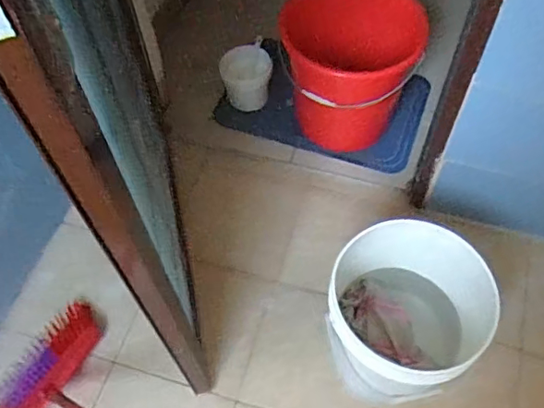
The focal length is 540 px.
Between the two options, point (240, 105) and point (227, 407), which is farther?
point (240, 105)

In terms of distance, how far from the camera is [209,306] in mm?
1358

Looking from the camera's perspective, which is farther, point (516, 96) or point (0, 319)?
point (0, 319)

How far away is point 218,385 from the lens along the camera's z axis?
1.221 metres

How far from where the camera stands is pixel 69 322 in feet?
4.171

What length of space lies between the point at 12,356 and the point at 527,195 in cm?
128.5

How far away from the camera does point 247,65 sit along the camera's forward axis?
1564 millimetres

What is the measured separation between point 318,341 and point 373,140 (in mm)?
583

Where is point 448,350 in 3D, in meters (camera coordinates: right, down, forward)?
(0.384, 0.319, 1.176)

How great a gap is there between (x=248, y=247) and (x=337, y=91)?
1.526ft

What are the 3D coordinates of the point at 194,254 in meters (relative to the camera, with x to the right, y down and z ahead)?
(-0.205, 0.133, 1.442)

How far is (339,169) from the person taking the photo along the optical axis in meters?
1.525

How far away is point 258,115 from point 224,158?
6.22 inches

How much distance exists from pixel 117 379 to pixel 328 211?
0.662 meters

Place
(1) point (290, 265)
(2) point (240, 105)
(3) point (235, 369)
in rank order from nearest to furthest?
1. (3) point (235, 369)
2. (1) point (290, 265)
3. (2) point (240, 105)

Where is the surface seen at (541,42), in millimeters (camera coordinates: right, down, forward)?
(511, -307, 1020)

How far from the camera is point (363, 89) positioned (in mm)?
1325

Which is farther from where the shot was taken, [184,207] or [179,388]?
[184,207]

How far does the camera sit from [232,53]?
61.42 inches

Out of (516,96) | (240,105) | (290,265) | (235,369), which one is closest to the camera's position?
(516,96)

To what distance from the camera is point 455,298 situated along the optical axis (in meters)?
1.116

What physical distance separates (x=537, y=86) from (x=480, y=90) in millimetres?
108

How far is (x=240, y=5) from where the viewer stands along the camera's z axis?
1518 mm
